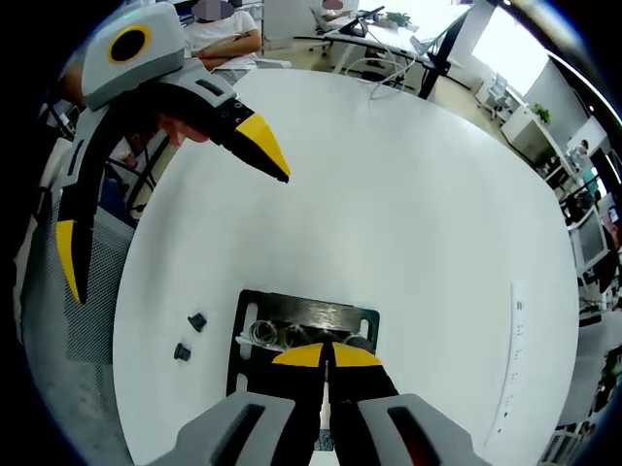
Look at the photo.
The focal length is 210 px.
Report the depth value at the dark vise at (302, 308). Roughly is fine.

about 15 cm

Report the depth value at pixel (284, 145). Roughly is fine.

about 26 cm

Report the depth value at pixel (445, 149). Roughly is fine.

about 31 cm

Report the depth value at pixel (316, 355). Roughly is fine.

about 9 cm

Report the depth value at pixel (365, 173). Roughly is fine.

about 26 cm

Report the depth value at pixel (340, 112). Roughly is fine.

about 31 cm

Tell me the distance from the viewpoint to pixel (212, 275). Roughly is fine.

about 19 cm

